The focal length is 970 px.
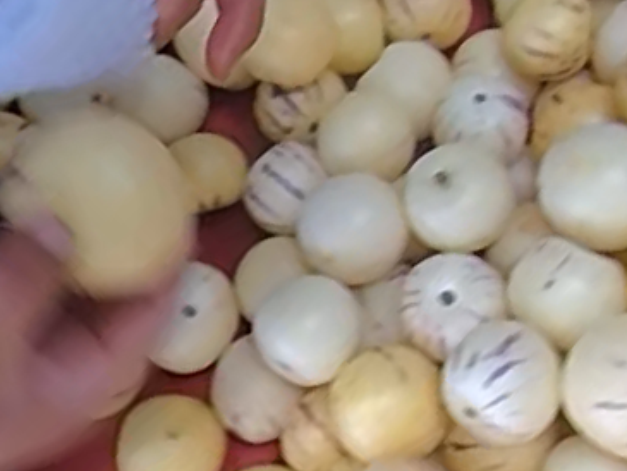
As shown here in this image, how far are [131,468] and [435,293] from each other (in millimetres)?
169

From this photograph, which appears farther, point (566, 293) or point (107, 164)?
point (566, 293)

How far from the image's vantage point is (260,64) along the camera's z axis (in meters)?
0.47

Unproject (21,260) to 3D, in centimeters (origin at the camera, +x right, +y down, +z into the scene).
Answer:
(-8.0, 0.7, 27.3)

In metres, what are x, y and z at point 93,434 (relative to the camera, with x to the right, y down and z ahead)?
(-0.108, 0.097, 0.490)

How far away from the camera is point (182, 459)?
46.2cm

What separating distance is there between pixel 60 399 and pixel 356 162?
0.691 ft

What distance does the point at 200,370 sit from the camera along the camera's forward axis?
484mm

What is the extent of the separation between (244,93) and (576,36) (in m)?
0.17

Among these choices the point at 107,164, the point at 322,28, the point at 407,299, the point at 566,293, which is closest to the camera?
the point at 107,164

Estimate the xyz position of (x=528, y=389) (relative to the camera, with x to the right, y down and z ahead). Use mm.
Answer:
(85, 61, 379)

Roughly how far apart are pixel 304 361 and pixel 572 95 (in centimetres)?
18.1

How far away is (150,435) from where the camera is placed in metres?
0.47

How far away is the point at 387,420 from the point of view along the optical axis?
1.354 feet

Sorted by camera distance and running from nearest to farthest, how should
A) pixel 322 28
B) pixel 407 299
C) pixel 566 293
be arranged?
pixel 566 293
pixel 407 299
pixel 322 28

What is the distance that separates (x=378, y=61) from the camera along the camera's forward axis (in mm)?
505

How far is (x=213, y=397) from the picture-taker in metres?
0.47

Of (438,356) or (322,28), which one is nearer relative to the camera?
(438,356)

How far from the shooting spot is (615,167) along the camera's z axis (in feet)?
1.32

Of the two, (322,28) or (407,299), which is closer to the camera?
(407,299)

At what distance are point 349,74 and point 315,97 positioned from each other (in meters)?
0.03

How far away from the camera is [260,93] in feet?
1.63

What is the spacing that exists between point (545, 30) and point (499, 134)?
57 mm
